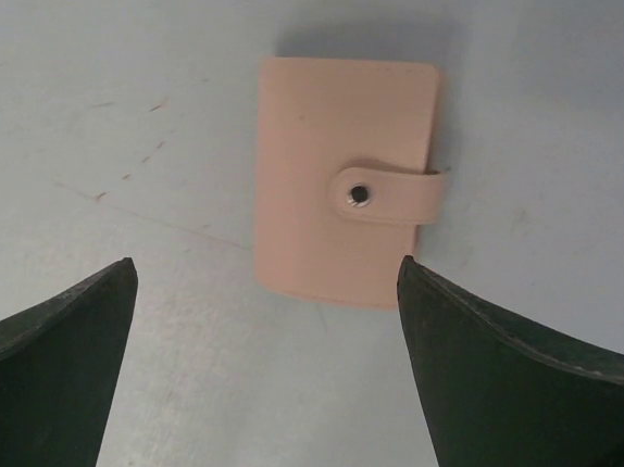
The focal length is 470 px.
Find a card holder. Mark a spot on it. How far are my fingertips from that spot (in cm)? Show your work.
Where the fingertips would meet: pixel (265, 269), depth: about 14.9 cm
Card holder: pixel (348, 189), depth: about 19.6 cm
Ahead = object depth - fingertip depth = 19.6 - 14.9 = 4.7 cm
Right of the fingertips: about 3.4 cm
Down from the fingertips: about -2.8 cm
Total distance = sqrt(ahead^2 + right^2 + down^2) = sqrt(4.7^2 + 3.4^2 + (-2.8)^2) = 6.4 cm
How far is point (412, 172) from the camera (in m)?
0.192
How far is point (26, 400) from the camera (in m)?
0.081
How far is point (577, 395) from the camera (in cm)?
6.3
